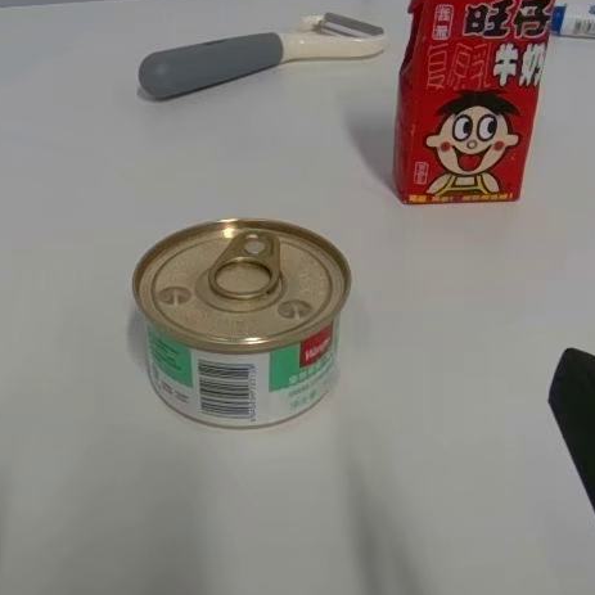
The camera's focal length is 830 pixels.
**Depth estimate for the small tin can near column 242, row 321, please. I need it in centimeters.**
24.0 cm.

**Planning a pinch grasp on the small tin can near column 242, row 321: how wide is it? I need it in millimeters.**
Just about 58 mm.

